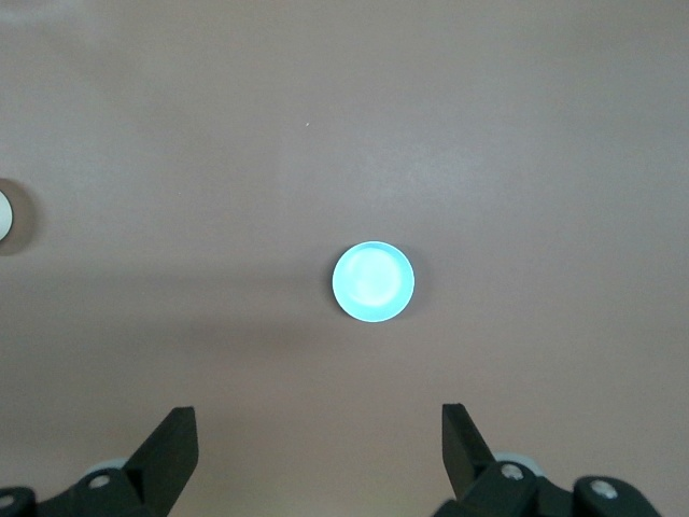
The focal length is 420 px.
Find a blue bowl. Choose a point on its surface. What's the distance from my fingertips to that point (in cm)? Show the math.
Where the fingertips would meet: at (319, 411), depth ≈ 16.4 cm
Blue bowl: at (374, 274), depth ≈ 65.2 cm
Ahead = object depth - fingertip depth = 65.2 - 16.4 = 48.8 cm
Right of the fingertips ≈ 5.3 cm
Down from the fingertips ≈ -3.8 cm
Straight-line distance = sqrt(ahead^2 + right^2 + down^2) = sqrt(48.8^2 + 5.3^2 + (-3.8)^2) = 49.2 cm
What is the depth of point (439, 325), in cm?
66.9
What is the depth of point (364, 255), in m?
0.644
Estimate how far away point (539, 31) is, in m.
0.613
